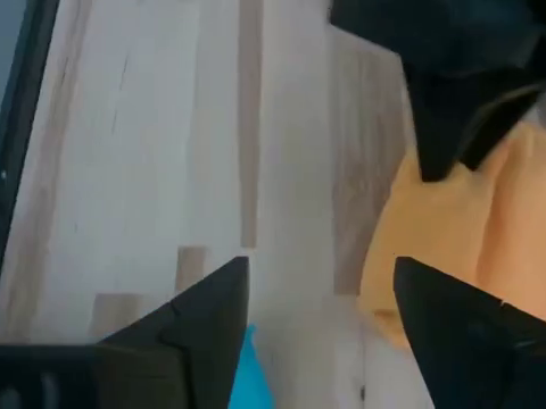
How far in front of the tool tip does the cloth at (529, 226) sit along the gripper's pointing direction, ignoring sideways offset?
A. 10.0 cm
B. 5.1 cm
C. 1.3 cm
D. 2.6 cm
A
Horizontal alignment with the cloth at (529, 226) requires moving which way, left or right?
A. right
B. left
A
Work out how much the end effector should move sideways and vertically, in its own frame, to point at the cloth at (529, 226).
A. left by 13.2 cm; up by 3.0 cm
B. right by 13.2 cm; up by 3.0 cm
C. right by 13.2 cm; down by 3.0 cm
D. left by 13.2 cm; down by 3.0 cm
C
